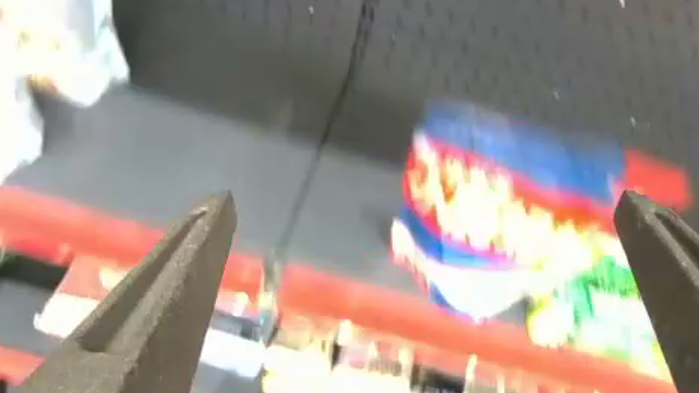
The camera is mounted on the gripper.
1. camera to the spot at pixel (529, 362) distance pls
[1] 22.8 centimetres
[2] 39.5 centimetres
[2]
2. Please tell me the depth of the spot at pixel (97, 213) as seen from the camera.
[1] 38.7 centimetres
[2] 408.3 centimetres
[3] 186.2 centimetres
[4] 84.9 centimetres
[1]
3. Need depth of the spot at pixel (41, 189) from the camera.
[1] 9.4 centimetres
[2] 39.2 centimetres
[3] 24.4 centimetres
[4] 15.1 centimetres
[2]
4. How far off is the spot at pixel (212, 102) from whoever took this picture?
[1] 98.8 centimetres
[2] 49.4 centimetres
[2]
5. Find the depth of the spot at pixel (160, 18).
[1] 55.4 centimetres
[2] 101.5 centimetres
[1]
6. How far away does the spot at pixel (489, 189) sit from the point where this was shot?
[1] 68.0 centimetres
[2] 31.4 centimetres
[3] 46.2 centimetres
[2]
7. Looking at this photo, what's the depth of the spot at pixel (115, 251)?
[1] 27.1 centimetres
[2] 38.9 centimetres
[2]
